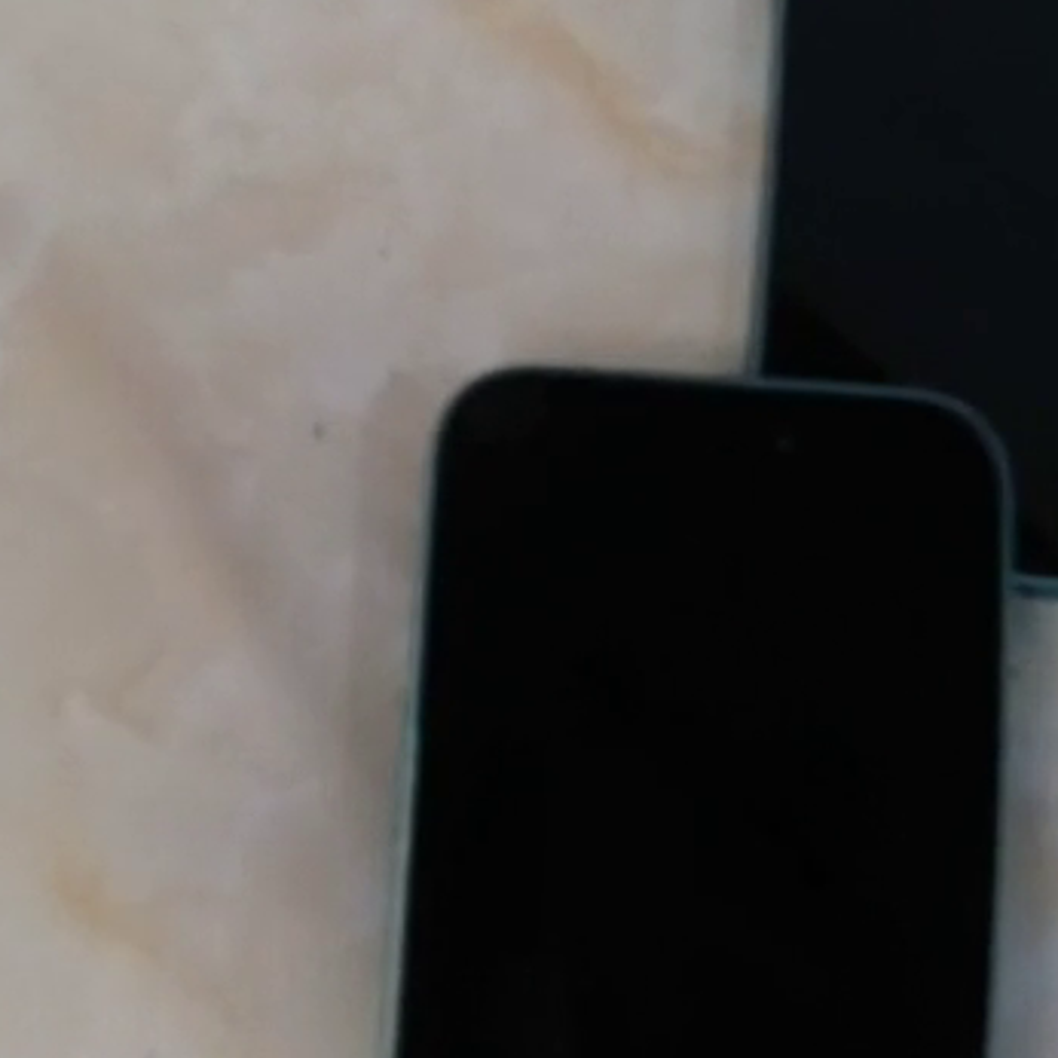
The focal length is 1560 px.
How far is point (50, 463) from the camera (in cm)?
20.6
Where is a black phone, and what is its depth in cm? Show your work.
Location: (701, 765)
Edge pixels: (409, 800), (994, 837)
Apparent span = sqrt((994 - 409)^2 + (837 - 800)^2) = 586 px
Real span ≈ 7.0 cm
Distance = focal length * real span / apparent span = 1560 * 7.0 / 586 = 18.6 cm
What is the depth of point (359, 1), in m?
0.225
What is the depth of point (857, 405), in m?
0.186
